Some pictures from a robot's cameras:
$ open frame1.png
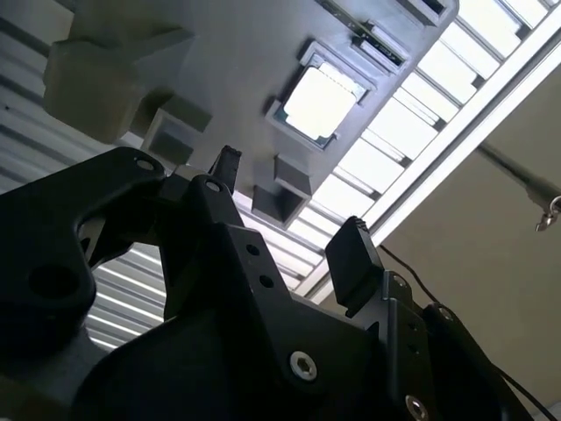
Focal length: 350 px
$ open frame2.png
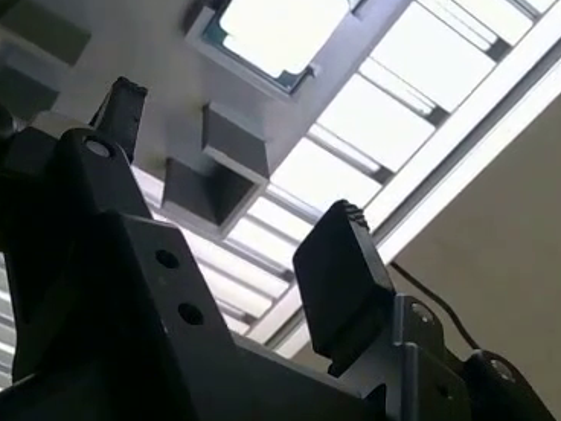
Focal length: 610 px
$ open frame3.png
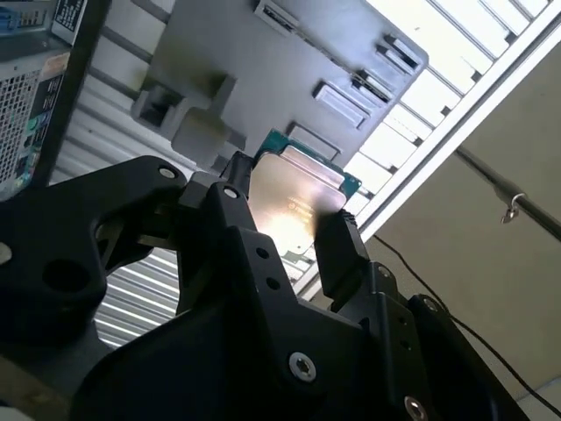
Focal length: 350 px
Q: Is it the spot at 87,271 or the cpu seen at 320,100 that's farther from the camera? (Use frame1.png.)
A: the cpu seen at 320,100
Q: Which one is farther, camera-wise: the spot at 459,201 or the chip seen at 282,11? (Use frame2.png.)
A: the spot at 459,201
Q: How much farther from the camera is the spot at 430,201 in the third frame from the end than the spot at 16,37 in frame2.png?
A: 105.3 cm
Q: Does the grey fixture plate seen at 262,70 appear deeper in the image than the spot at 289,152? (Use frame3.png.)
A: yes
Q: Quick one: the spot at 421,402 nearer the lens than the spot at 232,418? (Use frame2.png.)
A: no
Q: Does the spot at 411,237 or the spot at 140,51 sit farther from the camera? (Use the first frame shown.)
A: the spot at 411,237
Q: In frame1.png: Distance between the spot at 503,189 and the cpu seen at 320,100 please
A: 125.7 cm
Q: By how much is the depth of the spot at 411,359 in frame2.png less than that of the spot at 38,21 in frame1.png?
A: 13.8 cm
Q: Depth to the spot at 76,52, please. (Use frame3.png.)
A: 29.8 cm
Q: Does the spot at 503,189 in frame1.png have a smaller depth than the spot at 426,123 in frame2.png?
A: no
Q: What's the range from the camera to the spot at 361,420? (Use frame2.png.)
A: 9.0 cm
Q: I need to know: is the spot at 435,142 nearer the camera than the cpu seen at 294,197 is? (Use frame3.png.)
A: no
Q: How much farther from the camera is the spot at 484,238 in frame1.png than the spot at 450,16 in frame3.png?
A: 103.9 cm
